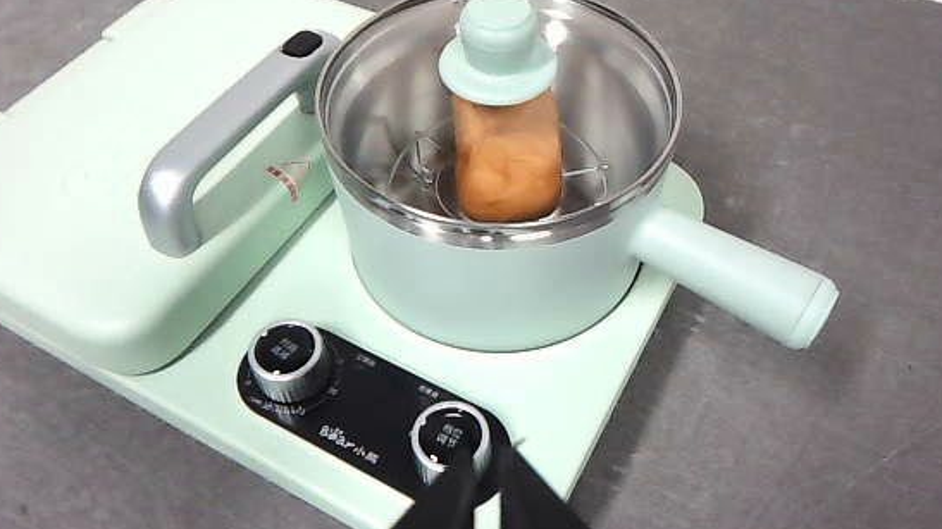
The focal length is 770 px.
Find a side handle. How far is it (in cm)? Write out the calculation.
Pixel: (288, 69)
Opposite edges: (146, 236), (319, 32)
Apparent size = √((319 - 146)² + (236 - 32)²) = 267 px
Real size ≈ 13.2 cm
Distance = focal length · real size / apparent size = 770 · 13.2 / 267 = 38.1 cm
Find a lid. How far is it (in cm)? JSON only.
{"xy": [31, 219], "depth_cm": 37.4}
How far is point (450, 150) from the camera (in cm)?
39.8
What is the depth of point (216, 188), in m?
0.37
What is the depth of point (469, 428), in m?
0.33
